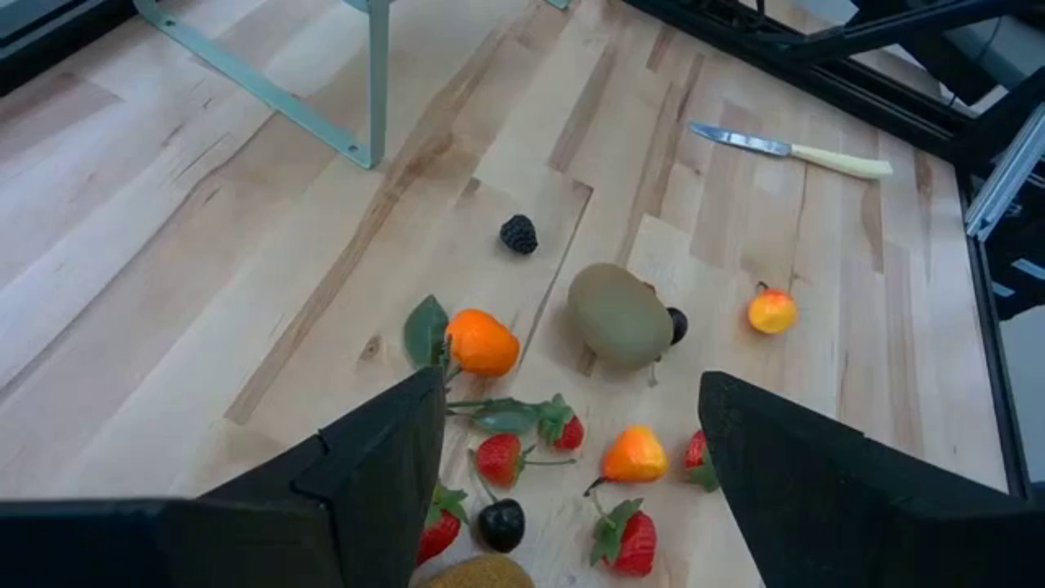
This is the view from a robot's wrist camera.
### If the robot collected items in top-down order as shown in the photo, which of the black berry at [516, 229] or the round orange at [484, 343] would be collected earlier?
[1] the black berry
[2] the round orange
1

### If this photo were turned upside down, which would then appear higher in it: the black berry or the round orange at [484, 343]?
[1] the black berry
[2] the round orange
2

